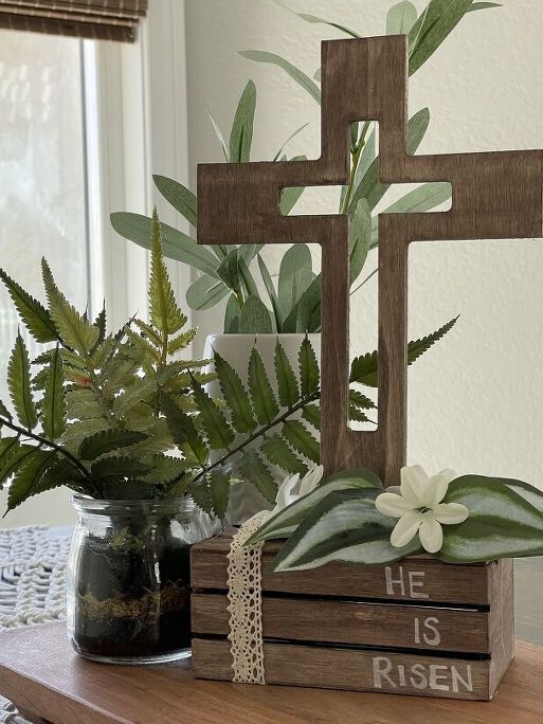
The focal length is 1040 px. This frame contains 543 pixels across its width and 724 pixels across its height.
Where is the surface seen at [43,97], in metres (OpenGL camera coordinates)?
(-0.48, 0.56, -2.21)

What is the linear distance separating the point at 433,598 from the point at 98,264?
1.73 meters

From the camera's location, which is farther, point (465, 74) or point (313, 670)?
point (465, 74)

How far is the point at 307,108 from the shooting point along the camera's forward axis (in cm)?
219

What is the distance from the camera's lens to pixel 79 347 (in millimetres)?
710

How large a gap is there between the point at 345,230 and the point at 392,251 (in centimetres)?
4

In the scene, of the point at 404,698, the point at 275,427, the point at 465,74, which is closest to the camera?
the point at 404,698

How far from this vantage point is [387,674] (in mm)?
654

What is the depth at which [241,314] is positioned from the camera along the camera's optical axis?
35.7 inches

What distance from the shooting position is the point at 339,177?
2.39 feet

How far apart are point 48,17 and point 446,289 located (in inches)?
37.1

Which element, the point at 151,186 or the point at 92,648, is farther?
the point at 151,186

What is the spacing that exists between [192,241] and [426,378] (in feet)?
3.56

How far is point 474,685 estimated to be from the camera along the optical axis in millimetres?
635

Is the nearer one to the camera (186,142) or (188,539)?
(188,539)

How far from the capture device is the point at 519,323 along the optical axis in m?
1.88

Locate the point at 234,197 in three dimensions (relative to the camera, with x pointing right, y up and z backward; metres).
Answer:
(-0.03, 0.12, -0.74)

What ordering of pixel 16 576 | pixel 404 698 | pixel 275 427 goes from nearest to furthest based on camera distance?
pixel 404 698, pixel 275 427, pixel 16 576

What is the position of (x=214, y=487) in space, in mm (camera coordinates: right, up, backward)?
(-38, -83, -691)

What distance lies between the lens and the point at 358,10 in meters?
2.09

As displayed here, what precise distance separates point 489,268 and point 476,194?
4.15 ft

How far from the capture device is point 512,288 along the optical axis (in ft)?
6.19

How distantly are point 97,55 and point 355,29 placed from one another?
56cm
